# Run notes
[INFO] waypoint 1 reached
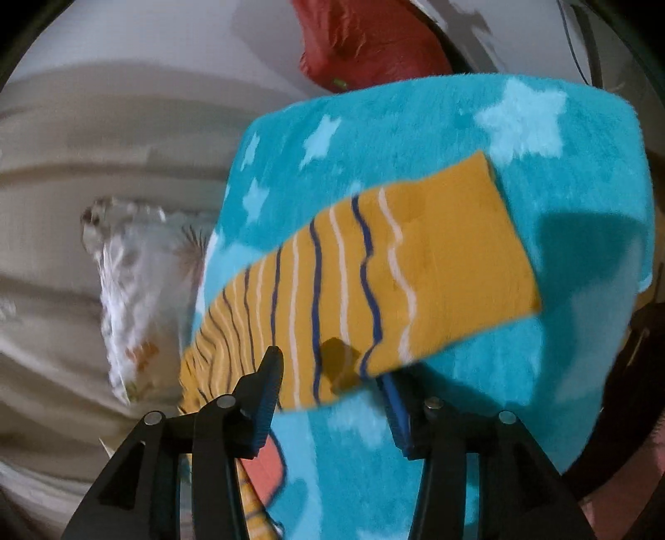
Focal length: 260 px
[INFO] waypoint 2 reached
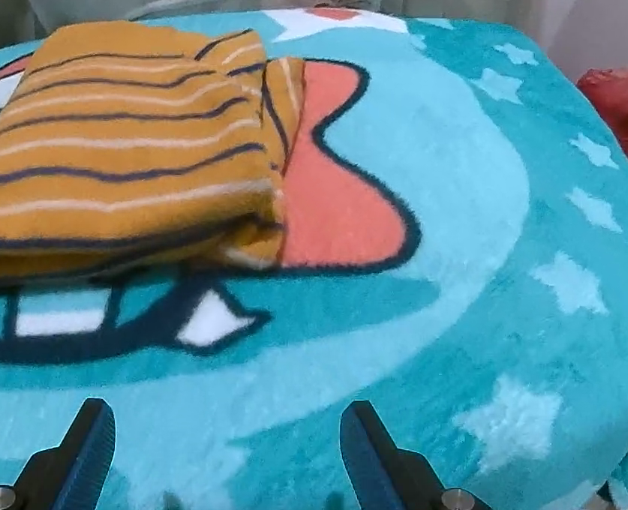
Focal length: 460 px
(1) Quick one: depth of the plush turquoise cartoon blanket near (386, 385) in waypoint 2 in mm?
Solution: 217 mm
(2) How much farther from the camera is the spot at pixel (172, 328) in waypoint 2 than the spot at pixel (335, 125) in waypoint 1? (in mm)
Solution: 42 mm
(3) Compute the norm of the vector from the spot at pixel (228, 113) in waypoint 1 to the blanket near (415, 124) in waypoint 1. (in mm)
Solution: 401 mm
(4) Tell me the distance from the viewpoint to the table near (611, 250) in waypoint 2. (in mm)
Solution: 299 mm
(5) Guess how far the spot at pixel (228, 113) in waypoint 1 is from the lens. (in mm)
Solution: 366 mm
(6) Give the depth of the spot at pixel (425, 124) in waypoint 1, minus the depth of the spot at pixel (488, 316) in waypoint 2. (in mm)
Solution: -127 mm
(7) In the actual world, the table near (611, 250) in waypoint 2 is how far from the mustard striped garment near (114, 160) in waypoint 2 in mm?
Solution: 345 mm
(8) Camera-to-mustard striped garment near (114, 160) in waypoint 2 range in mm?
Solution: 232 mm
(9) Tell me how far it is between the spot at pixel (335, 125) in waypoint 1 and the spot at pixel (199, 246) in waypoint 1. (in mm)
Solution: 358 mm
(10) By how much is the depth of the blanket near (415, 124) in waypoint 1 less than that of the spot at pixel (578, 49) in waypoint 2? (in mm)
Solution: 578 mm
